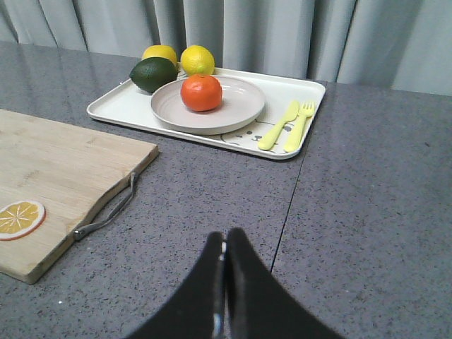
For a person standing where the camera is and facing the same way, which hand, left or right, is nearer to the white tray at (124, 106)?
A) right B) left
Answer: B
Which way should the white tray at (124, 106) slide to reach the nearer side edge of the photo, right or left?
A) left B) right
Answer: A
